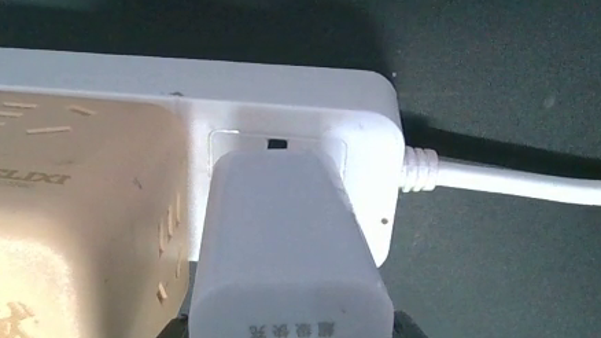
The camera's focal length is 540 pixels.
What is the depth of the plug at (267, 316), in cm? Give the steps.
Actual size: about 2.8 cm
Endpoints: (190, 316), (393, 316)
Size in pixels = 393 - 190 = 203 px
Depth = focal length * actual size / size in pixels = 540 * 2.8 / 203 = 7.4 cm
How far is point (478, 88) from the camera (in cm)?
15.0
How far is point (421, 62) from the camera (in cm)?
14.9
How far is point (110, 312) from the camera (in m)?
0.086
